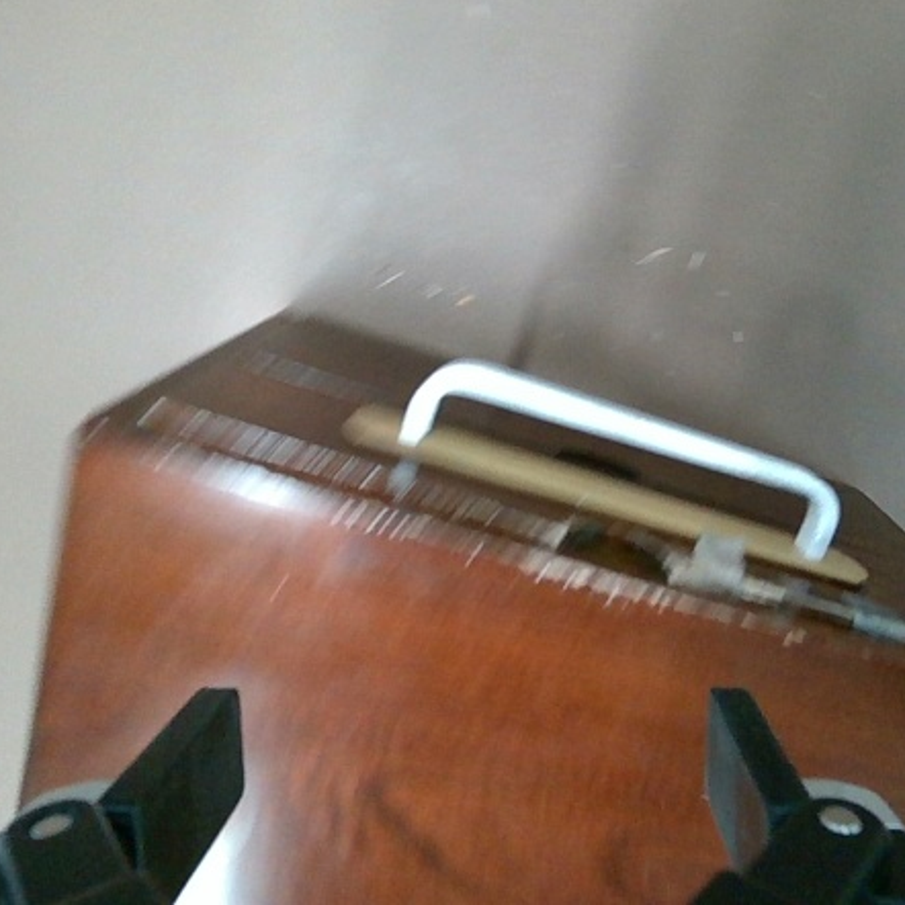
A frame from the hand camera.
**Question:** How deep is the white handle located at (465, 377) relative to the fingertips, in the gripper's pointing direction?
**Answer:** That'd be 12.4 cm.

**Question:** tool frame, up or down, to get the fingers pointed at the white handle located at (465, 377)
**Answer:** The gripper should go up.

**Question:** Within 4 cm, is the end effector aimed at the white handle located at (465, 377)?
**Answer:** Nope

